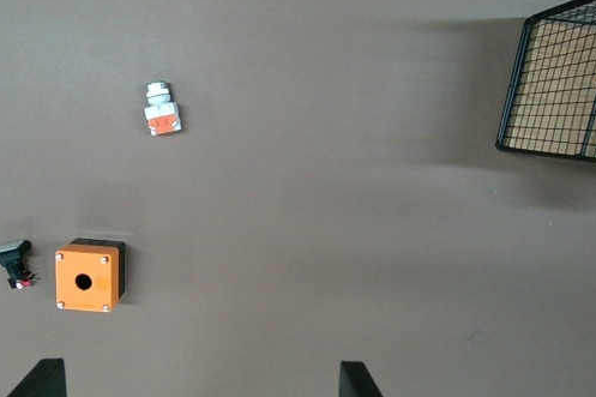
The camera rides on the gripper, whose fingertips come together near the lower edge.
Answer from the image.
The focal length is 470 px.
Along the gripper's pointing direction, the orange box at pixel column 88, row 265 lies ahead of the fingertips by 16.2 in.
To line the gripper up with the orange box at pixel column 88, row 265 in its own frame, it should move 6.7 in left and 1.6 in down.
